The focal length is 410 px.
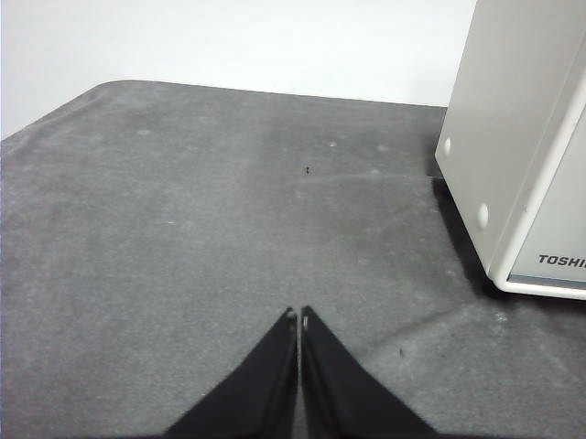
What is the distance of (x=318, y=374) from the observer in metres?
0.083

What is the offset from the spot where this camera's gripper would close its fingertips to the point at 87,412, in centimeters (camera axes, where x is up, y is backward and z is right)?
(-6.8, -8.9, -10.9)

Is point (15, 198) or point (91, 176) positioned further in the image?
point (91, 176)

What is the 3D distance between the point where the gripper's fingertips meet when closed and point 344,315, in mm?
162

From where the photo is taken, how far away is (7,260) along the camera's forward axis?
0.303 m

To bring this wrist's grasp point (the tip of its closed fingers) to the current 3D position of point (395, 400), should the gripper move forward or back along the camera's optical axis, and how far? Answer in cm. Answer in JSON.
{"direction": "back", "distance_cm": 4.9}

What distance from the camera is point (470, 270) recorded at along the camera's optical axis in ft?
1.076

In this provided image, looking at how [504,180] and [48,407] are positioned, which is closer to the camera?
[48,407]

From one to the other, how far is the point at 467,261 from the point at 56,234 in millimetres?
330

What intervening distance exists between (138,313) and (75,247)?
0.307 feet

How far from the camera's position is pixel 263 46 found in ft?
2.113

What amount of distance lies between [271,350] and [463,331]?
8.61 inches

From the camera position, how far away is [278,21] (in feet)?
2.043

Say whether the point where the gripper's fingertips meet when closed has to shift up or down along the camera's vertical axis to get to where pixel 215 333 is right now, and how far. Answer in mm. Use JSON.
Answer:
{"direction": "down", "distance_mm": 41}

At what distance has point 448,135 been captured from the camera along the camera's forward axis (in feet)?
1.304

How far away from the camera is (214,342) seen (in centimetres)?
25.3

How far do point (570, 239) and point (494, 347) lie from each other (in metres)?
0.081

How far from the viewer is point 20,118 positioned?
71.7cm

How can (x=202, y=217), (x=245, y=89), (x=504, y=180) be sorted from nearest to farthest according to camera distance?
(x=504, y=180) → (x=202, y=217) → (x=245, y=89)

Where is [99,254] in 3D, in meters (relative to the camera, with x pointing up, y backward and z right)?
(-0.026, -0.314, -0.151)

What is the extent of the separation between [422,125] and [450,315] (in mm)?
381

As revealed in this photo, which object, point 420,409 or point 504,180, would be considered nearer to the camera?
point 420,409

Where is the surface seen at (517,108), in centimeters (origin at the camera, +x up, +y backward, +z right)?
(6.9, -25.8, 13.4)

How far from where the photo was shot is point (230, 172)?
43.9cm

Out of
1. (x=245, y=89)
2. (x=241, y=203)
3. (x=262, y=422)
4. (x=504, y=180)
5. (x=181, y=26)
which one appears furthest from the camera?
(x=245, y=89)

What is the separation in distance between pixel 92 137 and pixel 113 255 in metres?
0.237

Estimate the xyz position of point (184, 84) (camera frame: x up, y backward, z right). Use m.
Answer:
(0.224, -0.688, -0.190)
